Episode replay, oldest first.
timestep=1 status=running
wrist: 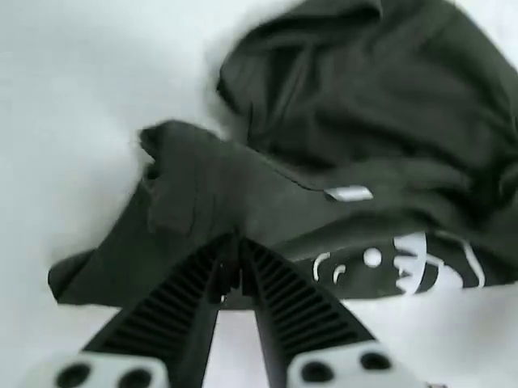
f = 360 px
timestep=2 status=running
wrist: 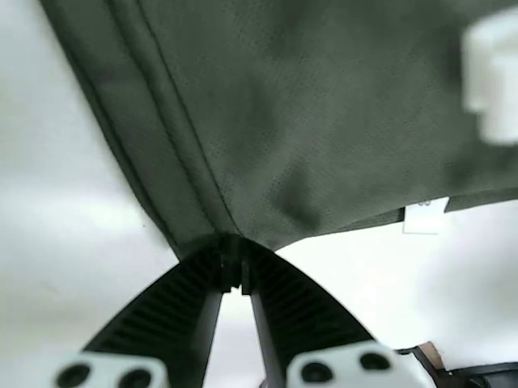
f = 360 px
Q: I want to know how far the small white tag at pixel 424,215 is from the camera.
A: 5.7 inches
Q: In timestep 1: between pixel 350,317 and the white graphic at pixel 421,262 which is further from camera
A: the white graphic at pixel 421,262
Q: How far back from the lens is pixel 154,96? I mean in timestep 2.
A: 4.1 inches
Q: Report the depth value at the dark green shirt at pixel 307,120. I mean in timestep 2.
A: 4.4 inches
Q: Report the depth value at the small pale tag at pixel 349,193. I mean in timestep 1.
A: 8.3 inches
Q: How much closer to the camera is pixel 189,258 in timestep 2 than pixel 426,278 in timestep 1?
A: 4.8 inches
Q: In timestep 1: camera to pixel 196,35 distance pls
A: 8.2 inches
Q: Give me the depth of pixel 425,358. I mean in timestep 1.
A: 10.3 inches
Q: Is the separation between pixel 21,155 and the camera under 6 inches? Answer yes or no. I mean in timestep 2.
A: yes
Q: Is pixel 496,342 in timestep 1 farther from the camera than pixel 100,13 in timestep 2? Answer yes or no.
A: yes
